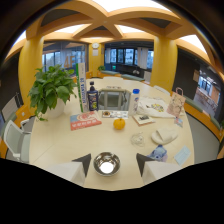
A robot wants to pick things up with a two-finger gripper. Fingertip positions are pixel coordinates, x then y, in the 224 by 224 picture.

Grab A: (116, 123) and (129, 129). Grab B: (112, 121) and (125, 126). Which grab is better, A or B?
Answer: B

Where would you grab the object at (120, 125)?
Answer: [[112, 124], [126, 124]]

